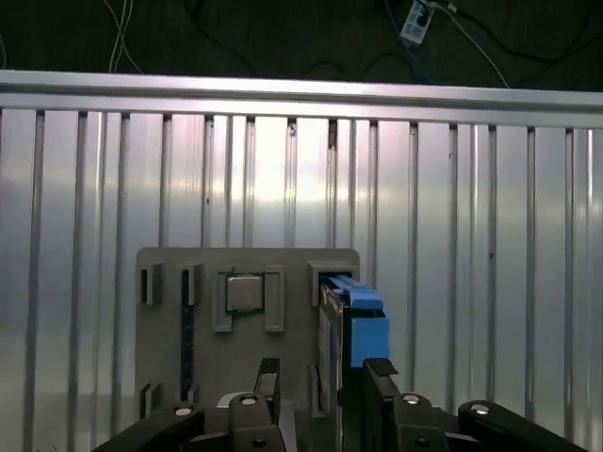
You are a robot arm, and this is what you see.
Question: Is the small chip closer to the camera or farther from it than the disk?
Answer: Farther

Question: which direction does the small chip need to be dragged to reach the disk, right or left?
Answer: Right

Question: Does the small chip measure wider than 60 mm? (Y/N)
Answer: N

